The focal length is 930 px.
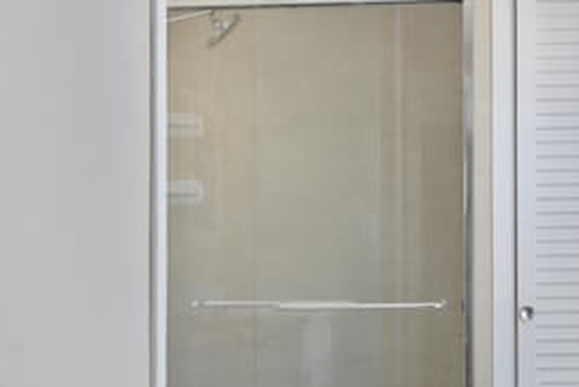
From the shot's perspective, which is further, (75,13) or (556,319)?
(556,319)

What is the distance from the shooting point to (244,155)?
9.62 ft

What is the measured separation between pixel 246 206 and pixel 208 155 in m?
0.20

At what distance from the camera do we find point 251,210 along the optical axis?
2919mm

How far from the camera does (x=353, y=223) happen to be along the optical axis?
9.33 feet

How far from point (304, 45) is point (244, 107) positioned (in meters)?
0.27

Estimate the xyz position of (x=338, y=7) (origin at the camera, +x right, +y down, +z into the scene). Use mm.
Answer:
(155, -566, 2890)

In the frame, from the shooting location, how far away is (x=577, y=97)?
2.56 m

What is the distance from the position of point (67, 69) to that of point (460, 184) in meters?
1.97

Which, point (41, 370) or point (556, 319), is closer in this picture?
point (41, 370)

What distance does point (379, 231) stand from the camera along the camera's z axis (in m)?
2.82

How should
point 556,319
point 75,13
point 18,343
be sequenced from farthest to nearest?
point 556,319 → point 75,13 → point 18,343

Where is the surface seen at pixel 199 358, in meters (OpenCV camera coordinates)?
(-0.28, 0.52, 2.95)

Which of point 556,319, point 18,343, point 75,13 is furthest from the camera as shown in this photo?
point 556,319

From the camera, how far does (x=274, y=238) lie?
290cm

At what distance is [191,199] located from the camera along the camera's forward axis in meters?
2.97

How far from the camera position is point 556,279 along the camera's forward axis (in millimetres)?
2536

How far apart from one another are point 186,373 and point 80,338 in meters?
2.08

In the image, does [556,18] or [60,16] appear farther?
[556,18]

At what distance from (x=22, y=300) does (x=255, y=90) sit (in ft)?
7.16

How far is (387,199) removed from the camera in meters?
2.82

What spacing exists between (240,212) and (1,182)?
7.11ft

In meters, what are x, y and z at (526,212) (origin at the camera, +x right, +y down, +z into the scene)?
(0.67, 0.05, 2.56)
